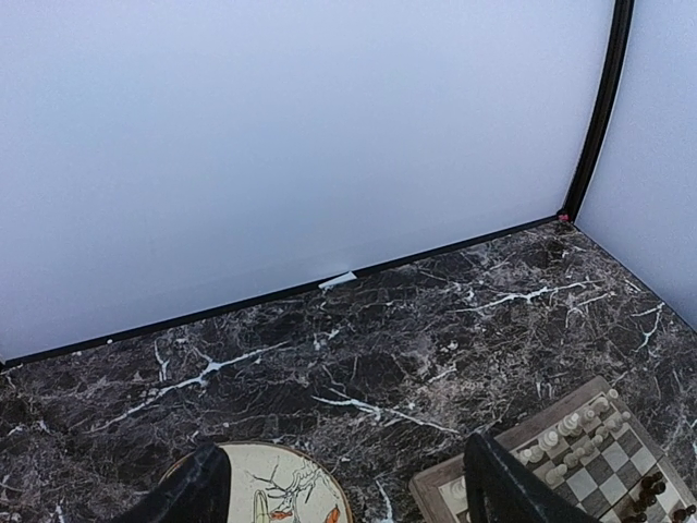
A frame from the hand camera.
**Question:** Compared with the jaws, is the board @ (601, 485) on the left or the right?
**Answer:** Right

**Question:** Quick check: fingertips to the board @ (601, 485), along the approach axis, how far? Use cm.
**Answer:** About 9.8 cm

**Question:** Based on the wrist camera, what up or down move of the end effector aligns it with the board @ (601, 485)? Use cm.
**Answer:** 24.0 cm down

